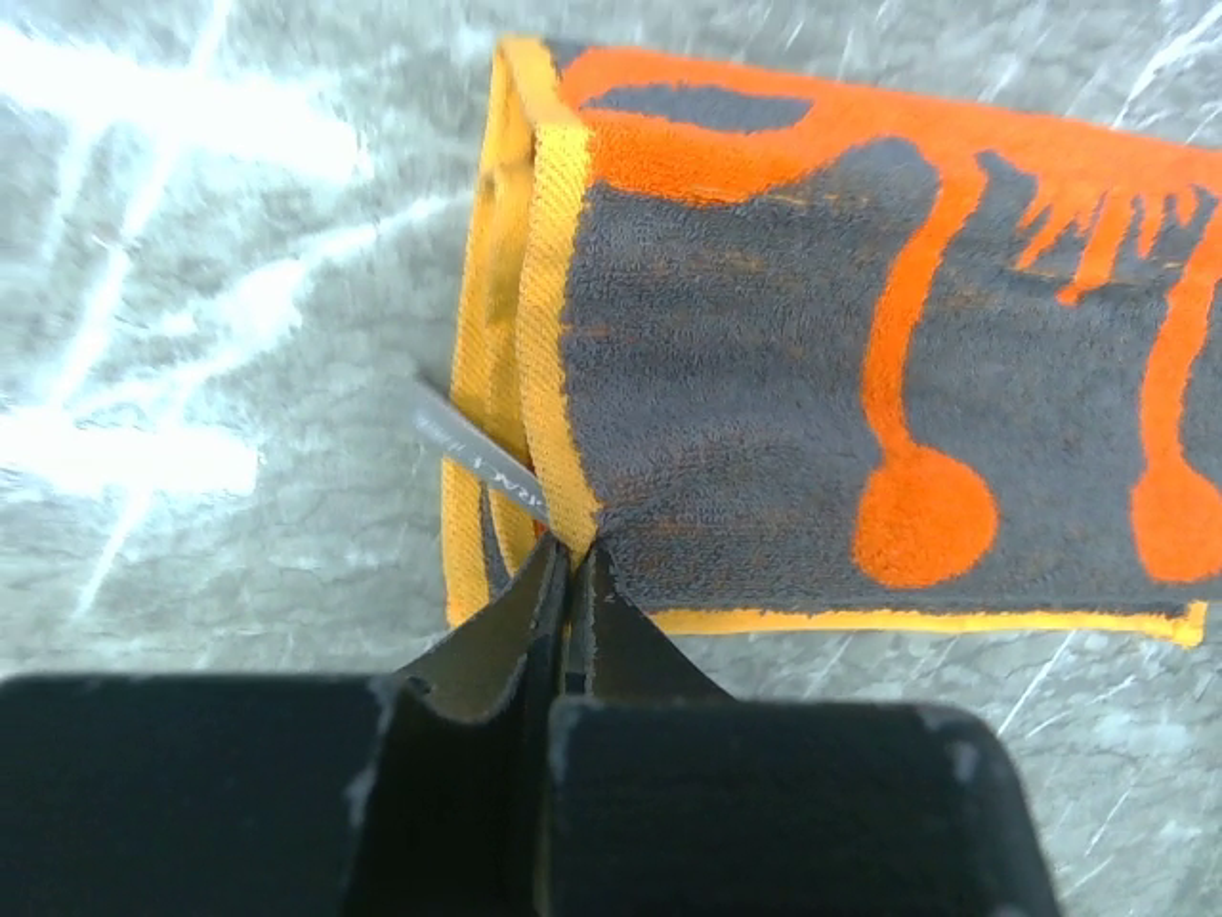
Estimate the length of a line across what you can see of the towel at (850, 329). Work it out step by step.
True size ≈ 13.1 cm
Edges: (823, 628), (873, 88)
Apparent size = √((873 - 823)² + (628 - 88)²) = 542 px
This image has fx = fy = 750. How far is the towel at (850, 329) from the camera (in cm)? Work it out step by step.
Depth = focal length × true size / apparent size = 750 × 13.1 / 542 = 18.1 cm
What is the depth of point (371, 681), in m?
0.035
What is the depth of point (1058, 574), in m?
0.194
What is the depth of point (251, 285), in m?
0.153
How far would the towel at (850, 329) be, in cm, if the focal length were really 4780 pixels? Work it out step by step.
Depth = focal length × true size / apparent size = 4780 × 13.1 / 542 = 115.5 cm
